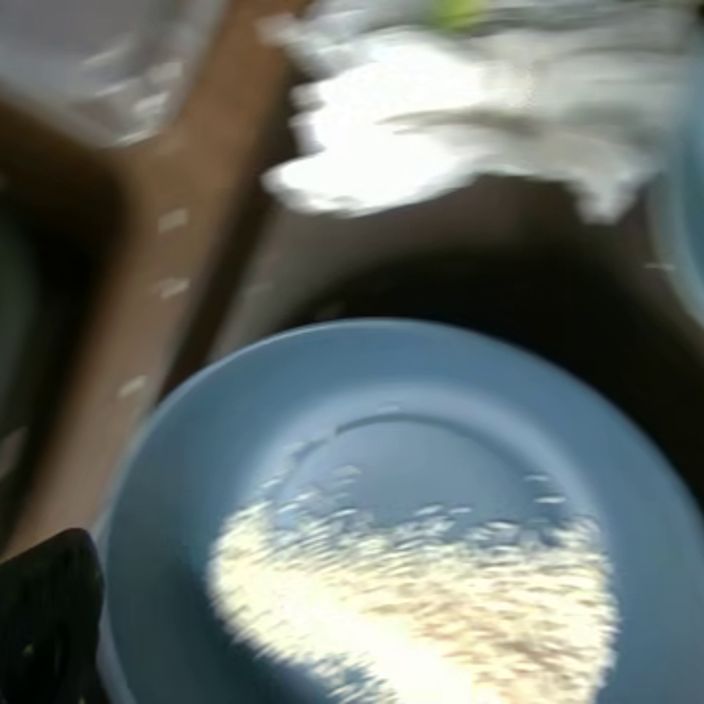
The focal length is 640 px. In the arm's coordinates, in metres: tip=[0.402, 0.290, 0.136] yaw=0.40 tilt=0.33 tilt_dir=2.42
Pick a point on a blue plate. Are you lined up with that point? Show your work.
Blue plate: at (415, 401)
Where the gripper would land: (462, 396)
Offset right in the image ~ -0.018 m
Offset up in the image ~ -0.003 m
Image right, in the arm's axes = (cos(yaw), sin(yaw)) = (cos(0.40), sin(0.40)) = (0.921, 0.389)
Image up, in the arm's axes = (-sin(yaw), cos(yaw)) = (-0.389, 0.921)
Move = offset right * image right + offset up * image up = -0.018 * (0.921, 0.389) + (-0.003) * (-0.389, 0.921) = (-0.015, -0.010) m
Goal = tip + move = (0.402, 0.290) + (-0.015, -0.010) = (0.387, 0.280) m
Distance to move = sqrt((-0.015)**2 + (-0.010)**2) = 0.018 m
Lined up (within 0.02 m)? 0.018 < 0.02, so yes
